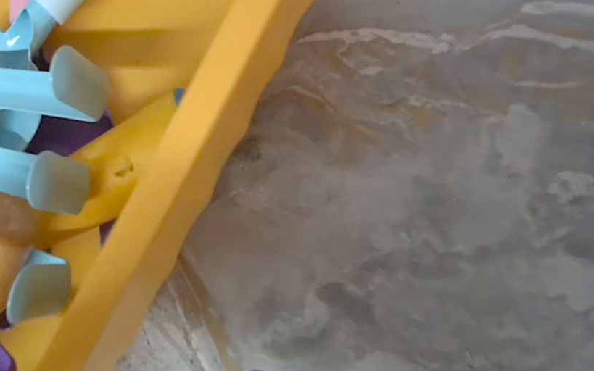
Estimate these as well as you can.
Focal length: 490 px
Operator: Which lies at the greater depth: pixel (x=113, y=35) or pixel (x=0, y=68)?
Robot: Pixel (x=113, y=35).
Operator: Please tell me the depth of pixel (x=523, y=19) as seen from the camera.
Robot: 159 millimetres.
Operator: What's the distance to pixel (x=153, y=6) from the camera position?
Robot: 167 millimetres.
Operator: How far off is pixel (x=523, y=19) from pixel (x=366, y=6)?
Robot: 39 millimetres.
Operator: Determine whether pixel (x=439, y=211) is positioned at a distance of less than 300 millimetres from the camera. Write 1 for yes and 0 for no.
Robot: 1
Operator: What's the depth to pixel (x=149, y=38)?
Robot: 166 millimetres.
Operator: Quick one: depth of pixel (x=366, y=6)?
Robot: 169 millimetres.
